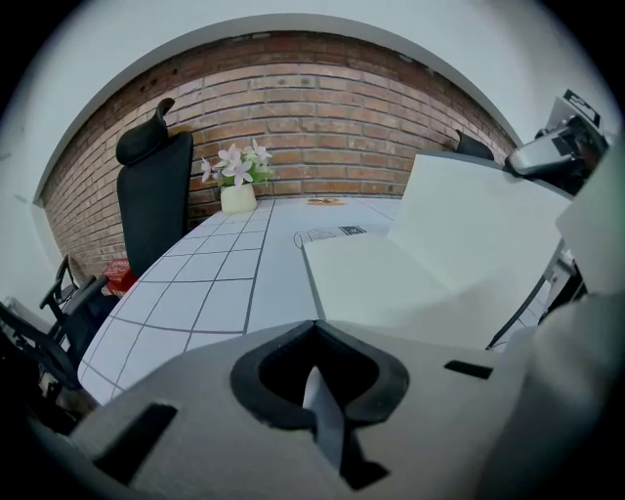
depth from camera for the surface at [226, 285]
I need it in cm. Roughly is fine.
It's 15 centimetres away.
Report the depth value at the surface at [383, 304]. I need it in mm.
About 128 millimetres.
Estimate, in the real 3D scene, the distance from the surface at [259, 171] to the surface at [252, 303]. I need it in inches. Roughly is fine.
15 inches
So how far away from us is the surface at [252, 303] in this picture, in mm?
It's 132 millimetres away.
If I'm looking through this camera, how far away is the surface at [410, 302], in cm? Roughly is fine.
13 centimetres.
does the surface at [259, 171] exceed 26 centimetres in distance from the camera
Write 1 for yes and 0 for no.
1
